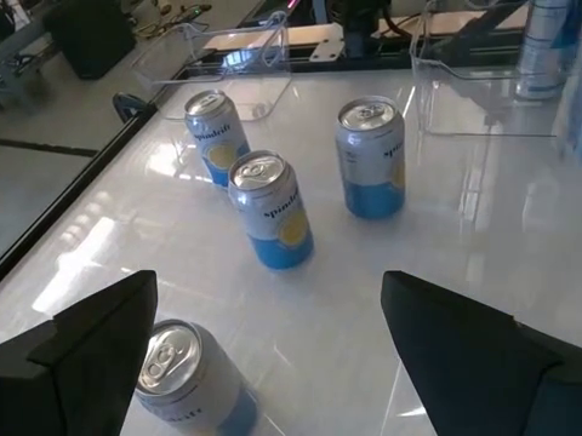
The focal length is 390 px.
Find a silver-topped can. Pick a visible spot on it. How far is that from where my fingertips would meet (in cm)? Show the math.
Where the fingertips would meet: pixel (275, 289), depth: about 11.0 cm
Silver-topped can: pixel (214, 122), depth: about 47.4 cm
Forward = object depth - fingertip depth = 47.4 - 11.0 = 36.4 cm
Right of the fingertips: about -4.1 cm
Down from the fingertips: about -13.8 cm
Straight-line distance = sqrt(forward^2 + right^2 + down^2) = sqrt(36.4^2 + (-4.1)^2 + (-13.8)^2) = 39.1 cm
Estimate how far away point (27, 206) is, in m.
2.297
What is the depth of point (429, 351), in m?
0.085
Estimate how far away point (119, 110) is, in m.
0.820
